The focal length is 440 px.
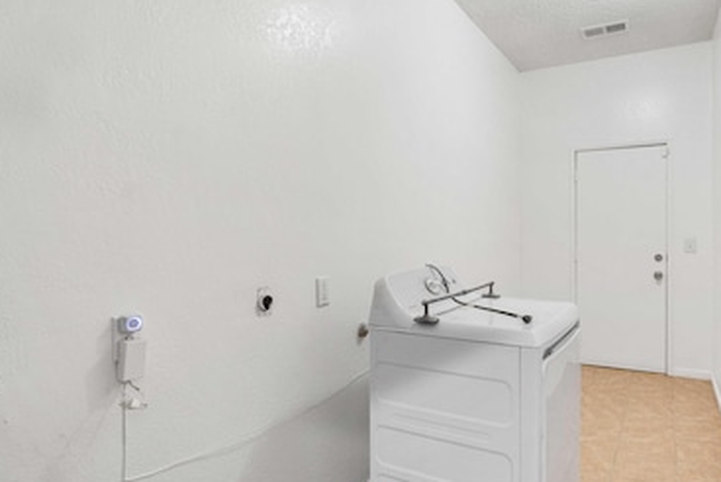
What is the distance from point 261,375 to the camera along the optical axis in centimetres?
165

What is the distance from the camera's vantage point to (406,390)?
1505mm

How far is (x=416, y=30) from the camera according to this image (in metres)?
2.45

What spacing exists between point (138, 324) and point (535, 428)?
3.68 ft

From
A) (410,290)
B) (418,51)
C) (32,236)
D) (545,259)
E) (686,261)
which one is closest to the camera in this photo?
(32,236)

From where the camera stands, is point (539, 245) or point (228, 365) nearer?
point (228, 365)

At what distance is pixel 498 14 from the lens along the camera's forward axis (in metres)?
2.95

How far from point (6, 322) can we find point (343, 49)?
57.6 inches

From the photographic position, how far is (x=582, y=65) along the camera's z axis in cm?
353

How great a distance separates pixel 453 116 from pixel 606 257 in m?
1.95

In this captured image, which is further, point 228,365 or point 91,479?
point 228,365

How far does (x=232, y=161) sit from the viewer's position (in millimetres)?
1556

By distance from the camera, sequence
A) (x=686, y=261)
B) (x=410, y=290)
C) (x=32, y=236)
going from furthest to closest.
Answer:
1. (x=686, y=261)
2. (x=410, y=290)
3. (x=32, y=236)

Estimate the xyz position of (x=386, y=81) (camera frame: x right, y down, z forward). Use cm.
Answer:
(17, -80, 221)

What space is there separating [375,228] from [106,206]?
1110 mm

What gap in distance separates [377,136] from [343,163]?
0.29 meters

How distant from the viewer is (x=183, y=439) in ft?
4.71

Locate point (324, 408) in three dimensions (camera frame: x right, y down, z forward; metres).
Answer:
(-0.11, 0.69, 1.89)

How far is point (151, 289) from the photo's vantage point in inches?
54.0

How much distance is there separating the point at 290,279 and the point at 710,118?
3425mm

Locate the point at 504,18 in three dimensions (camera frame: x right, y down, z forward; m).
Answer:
(1.07, -1.60, 2.99)

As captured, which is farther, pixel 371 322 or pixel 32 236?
pixel 371 322

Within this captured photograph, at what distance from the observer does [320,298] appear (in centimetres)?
185
